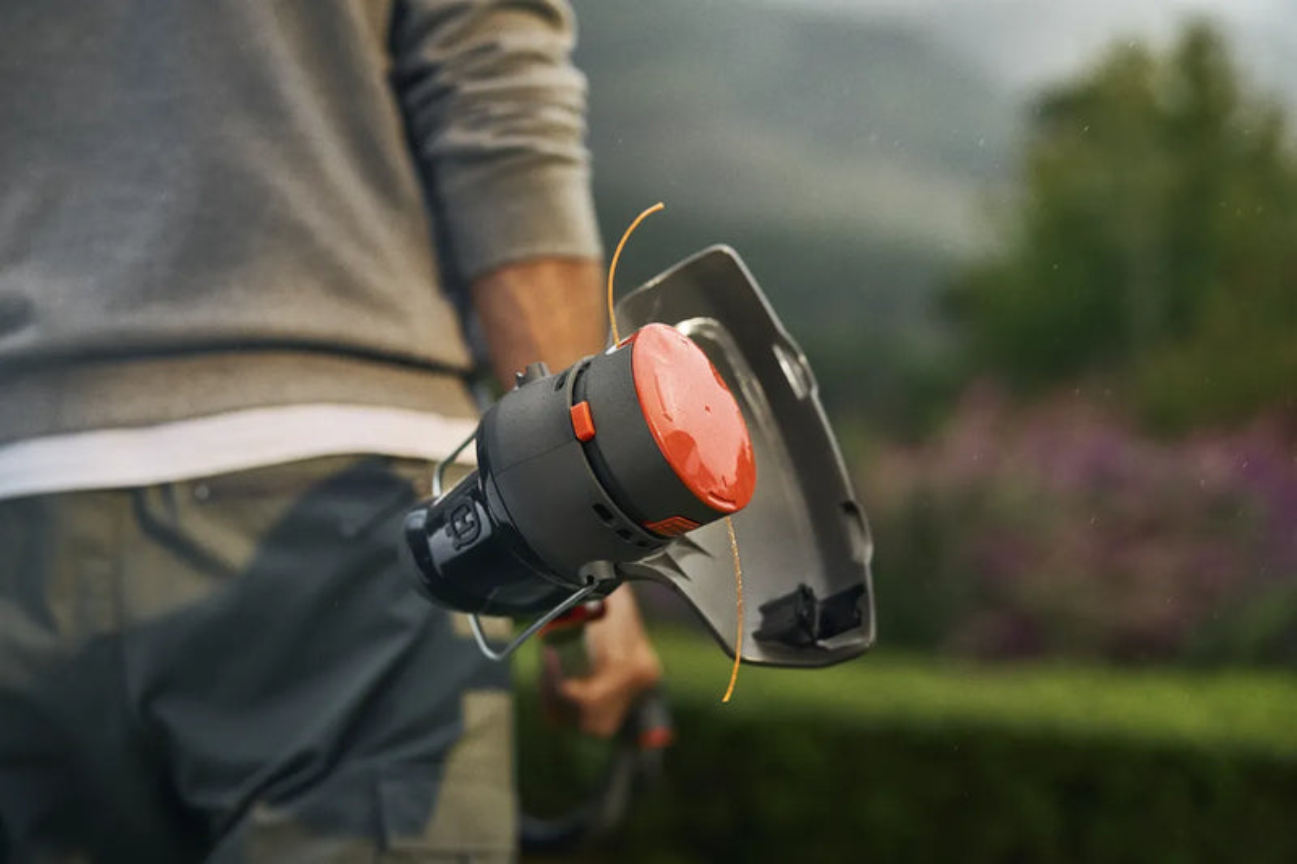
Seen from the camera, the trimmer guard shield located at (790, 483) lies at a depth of 1.2 meters.
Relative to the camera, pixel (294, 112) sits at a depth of 1.3 meters.
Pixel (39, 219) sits 1.3 meters from the camera.
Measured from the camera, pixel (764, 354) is 1.2 meters away.
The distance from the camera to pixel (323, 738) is 1.3 meters.
